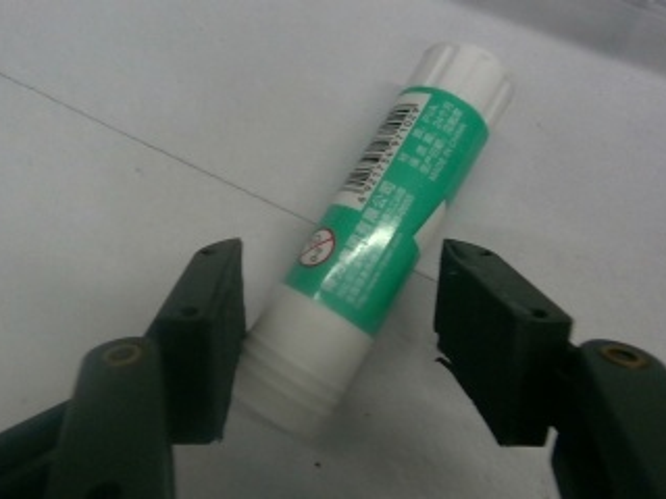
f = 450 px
Query: Who is nearer to the camera, the point at column 42, row 277 or the point at column 313, row 391?
A. the point at column 313, row 391
B. the point at column 42, row 277
Result: A
Query: Who is nearer to the camera, the point at column 321, row 329 or the point at column 629, row 163?
A. the point at column 321, row 329
B. the point at column 629, row 163
Result: A
Query: Find the depth of the point at column 46, row 104.
A. 6.5 centimetres
B. 12.7 centimetres
Result: B
Query: What's the distance to the point at column 65, row 292 from the camera position?
A. 23.0 centimetres
B. 11.8 centimetres
C. 87.9 centimetres
D. 45.0 centimetres
Result: B
Query: Find the distance between the point at column 182, row 188 and the camera.
A. 12.4 centimetres
B. 17.5 centimetres
Result: A
Query: Estimate the distance that separates the point at column 46, row 104 and the point at column 313, row 391.
A. 6.0 centimetres
B. 11.3 centimetres
C. 21.2 centimetres
D. 39.9 centimetres
Result: B
Query: Give an estimate of the distance between the point at column 65, row 292 and the point at column 321, row 329.
A. 4.5 centimetres
B. 7.4 centimetres
Result: B
Query: How far is the point at column 182, row 188 located from the point at column 42, row 277?
A. 9.6 centimetres
B. 20.5 centimetres
C. 4.5 centimetres
D. 43.7 centimetres
Result: C
